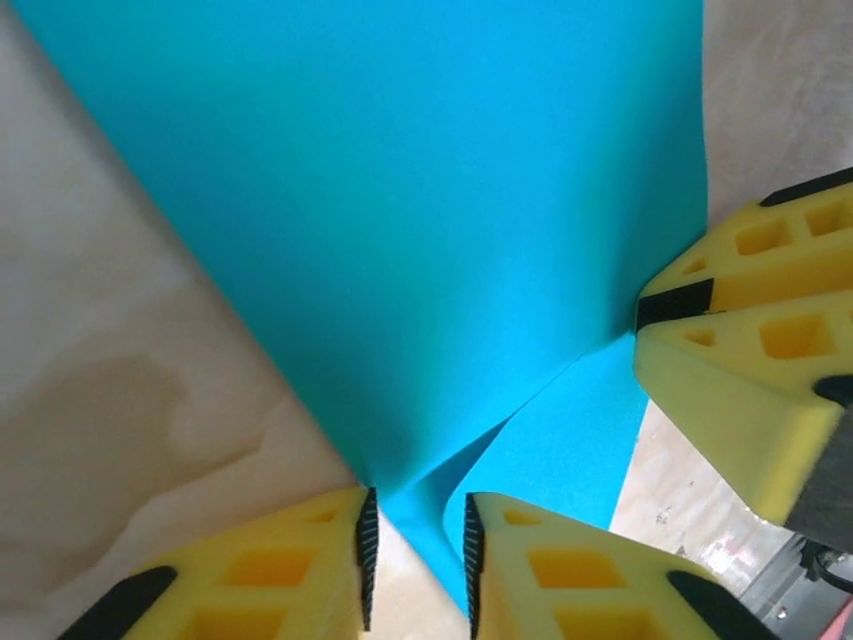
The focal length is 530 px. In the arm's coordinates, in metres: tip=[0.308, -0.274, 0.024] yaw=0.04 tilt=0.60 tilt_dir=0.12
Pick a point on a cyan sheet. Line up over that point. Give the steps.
Cyan sheet: pixel (433, 194)
Where the gripper would land: (396, 487)
Gap right in the image ≈ 0.007 m
Gap up in the image ≈ 0.055 m
Image right, in the arm's axes = (cos(yaw), sin(yaw)) = (cos(0.04), sin(0.04)) = (0.999, 0.040)
Image up, in the arm's axes = (-sin(yaw), cos(yaw)) = (-0.040, 0.999)
Move = gap right * image right + gap up * image up = 0.007 * (0.999, 0.040) + 0.055 * (-0.040, 0.999) = (0.005, 0.055) m
New position = tip + move = (0.308, -0.274) + (0.005, 0.055) = (0.313, -0.219) m
Length of the move = sqrt(0.005^2 + 0.055^2) = 0.055 m
Lined up to begin with (within 0.02 m)? 0.055 >= 0.02, so no
